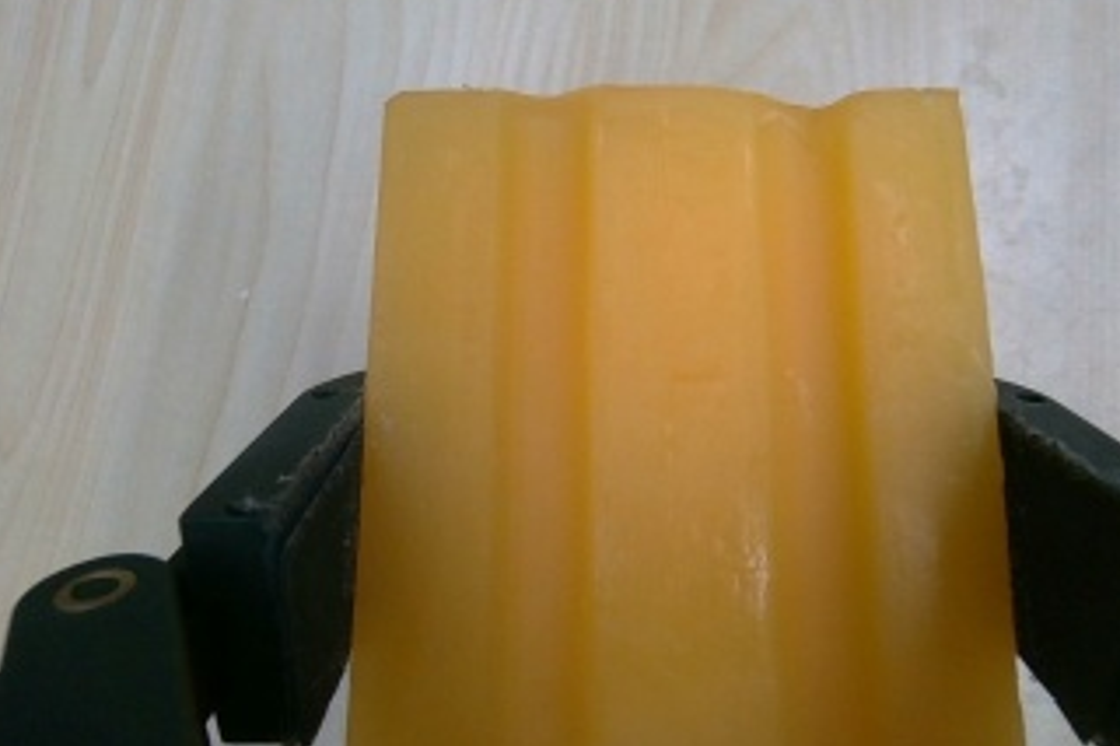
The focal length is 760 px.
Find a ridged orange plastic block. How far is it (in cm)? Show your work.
Pixel: (684, 586)
Opposite edges: (369, 437), (995, 437)
Span in pixels = 995 - 369 = 626 px
Real span ≈ 6.6 cm
Distance = focal length · real span / span in pixels = 760 · 6.6 / 626 = 8.0 cm
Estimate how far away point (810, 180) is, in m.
0.08
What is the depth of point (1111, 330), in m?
0.18
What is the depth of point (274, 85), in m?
0.20
